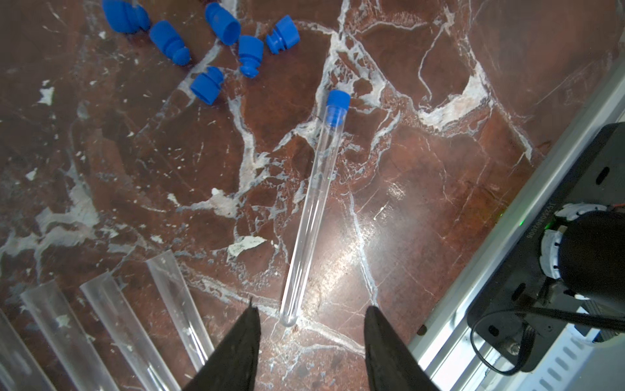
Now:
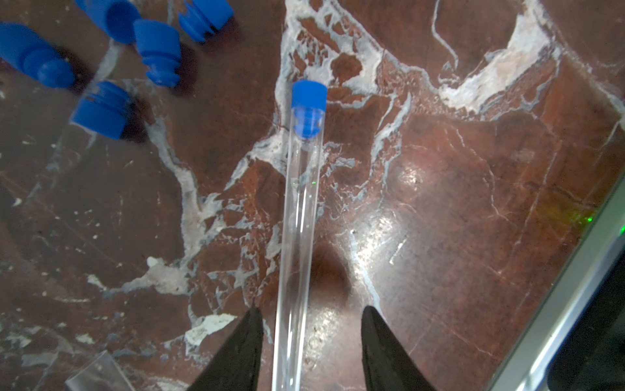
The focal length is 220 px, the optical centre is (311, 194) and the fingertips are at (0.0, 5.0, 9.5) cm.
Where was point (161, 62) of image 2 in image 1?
[251, 62]
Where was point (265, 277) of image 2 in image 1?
[290, 215]
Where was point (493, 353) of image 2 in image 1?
[434, 294]
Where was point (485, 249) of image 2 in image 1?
[436, 220]
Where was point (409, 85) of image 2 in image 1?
[400, 105]
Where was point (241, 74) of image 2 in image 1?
[295, 79]
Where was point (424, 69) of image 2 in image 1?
[410, 97]
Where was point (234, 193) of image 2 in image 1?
[279, 154]
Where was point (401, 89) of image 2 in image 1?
[395, 107]
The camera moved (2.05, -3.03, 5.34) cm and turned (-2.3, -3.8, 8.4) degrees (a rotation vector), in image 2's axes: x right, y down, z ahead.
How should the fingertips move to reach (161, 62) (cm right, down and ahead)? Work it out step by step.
In image 1: (251, 62)
Lens distortion: small
Corrected for the turn = (251, 62) rotated by (2.3, 3.8, -8.4) degrees = (246, 62)
Parallax in x = 246 - 161 = 85 px
Pixels from centre = 246 - 311 = -65 px
Depth = (focal length * move right - pixels from centre * move ahead) / parallax = (220 * 2.05 - (-65) * 5.34) / 85 = (451 - (-347.1)) / 85 = 798.1 / 85 = 9.4 cm
Right of the camera ~ -6.4 cm
Down from the camera ~ -5.3 cm
From the fingertips = (right, down, depth) - fingertips = (-6.4, -5.3, 9.4) - (0.0, 5.0, 9.5) = (-6.4, -10.3, -0.1) cm
Would the fingertips close on that exact spot? no
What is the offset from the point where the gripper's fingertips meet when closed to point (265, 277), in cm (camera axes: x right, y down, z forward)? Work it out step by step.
In image 1: (290, 215)
Lens distortion: small
Corrected for the turn = (290, 215) rotated by (2.3, 3.8, -8.4) degrees = (307, 208)
Parallax in y = 208 - 277 = -69 px
Pixels from centre = 208 - 194 = 14 px
Depth = (focal length * move down - pixels from centre * move ahead) / parallax = (220 * (-3.03) - 14 * 5.34) / (-69) = (-666.6 - 74.76) / (-69) = -741.36 / (-69) = 10.7 cm
Right of the camera ~ -2.2 cm
Down from the camera ~ 3.8 cm
From the fingertips = (right, down, depth) - fingertips = (-2.2, 3.8, 10.7) - (0.0, 5.0, 9.5) = (-2.2, -1.2, 1.2) cm
Would the fingertips close on that exact spot? no
